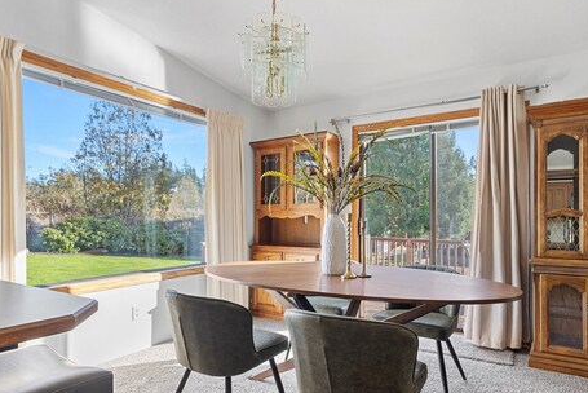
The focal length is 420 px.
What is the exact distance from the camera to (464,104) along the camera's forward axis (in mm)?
3888

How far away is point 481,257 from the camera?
3.57 meters

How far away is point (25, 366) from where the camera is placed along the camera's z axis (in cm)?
117

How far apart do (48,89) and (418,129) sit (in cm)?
320

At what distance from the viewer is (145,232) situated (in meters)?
3.83

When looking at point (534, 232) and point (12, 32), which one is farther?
point (534, 232)

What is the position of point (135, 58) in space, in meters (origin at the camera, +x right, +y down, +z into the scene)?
(-1.37, -1.18, 3.65)

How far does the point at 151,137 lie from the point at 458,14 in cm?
274

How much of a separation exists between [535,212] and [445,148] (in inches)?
44.5

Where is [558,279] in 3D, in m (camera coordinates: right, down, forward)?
(1.92, 0.61, 3.06)

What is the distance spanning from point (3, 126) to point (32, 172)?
0.42 metres

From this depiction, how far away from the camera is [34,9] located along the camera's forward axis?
9.60ft

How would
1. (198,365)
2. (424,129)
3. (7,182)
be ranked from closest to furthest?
1. (198,365)
2. (7,182)
3. (424,129)

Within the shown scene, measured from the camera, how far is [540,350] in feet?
10.2

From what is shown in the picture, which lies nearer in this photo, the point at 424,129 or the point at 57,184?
the point at 57,184

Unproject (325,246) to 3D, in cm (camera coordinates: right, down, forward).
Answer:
(18, 30, 246)

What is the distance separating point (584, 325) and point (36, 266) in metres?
3.95

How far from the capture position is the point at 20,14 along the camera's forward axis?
9.35ft

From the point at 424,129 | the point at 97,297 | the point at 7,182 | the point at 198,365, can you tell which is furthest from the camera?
the point at 424,129

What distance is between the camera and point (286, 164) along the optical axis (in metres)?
4.61

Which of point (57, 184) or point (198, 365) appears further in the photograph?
point (57, 184)

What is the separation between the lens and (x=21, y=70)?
113 inches

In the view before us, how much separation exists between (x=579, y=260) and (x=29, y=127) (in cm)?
406
